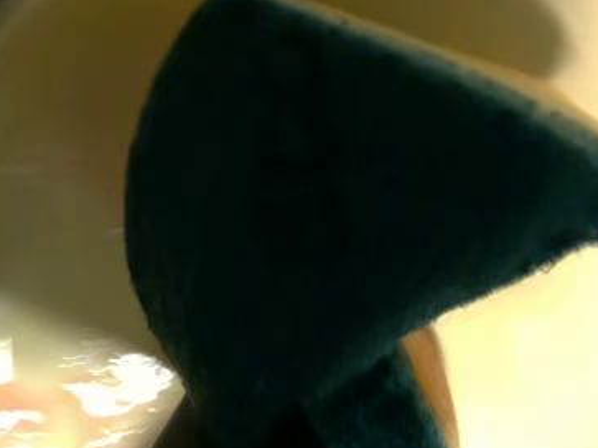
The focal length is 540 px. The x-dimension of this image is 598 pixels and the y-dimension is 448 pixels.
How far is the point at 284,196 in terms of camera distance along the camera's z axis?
70 mm

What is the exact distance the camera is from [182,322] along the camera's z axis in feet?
0.239

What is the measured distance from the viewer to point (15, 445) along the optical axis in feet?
0.320

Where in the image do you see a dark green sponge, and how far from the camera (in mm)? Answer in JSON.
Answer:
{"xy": [368, 229], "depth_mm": 71}

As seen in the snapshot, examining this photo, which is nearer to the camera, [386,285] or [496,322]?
[386,285]

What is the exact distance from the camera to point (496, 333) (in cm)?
12.1

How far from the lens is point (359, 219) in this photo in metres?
0.071

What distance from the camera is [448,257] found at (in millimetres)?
73

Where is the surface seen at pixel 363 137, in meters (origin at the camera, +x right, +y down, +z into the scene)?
(0.008, -0.011, 0.070)

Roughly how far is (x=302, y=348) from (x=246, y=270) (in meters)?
0.013

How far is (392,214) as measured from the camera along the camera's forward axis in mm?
71

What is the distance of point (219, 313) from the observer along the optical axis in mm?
72

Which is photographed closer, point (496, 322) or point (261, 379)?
point (261, 379)

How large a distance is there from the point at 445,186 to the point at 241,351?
1.37 inches

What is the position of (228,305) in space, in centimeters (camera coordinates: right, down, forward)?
(-1.0, 1.1, 7.2)
